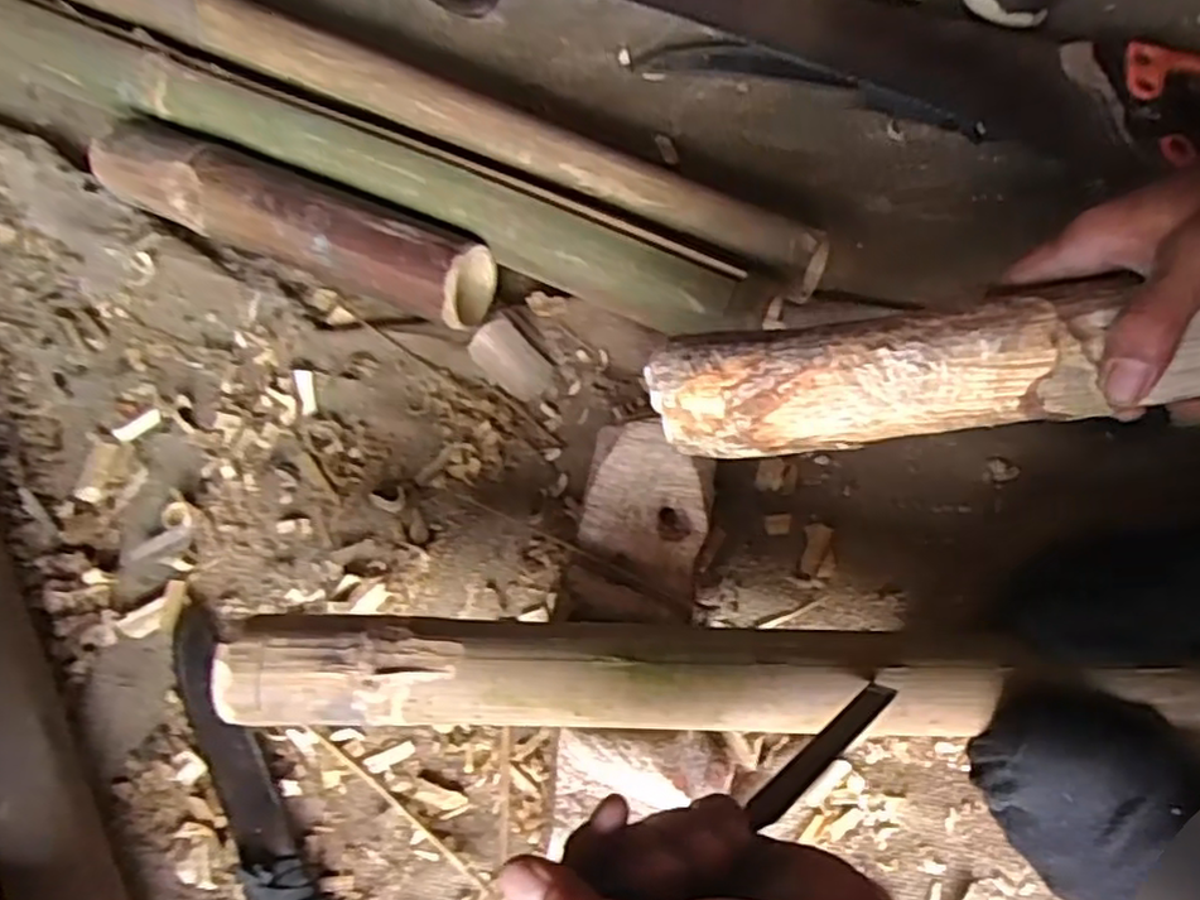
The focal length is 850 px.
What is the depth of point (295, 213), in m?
0.532
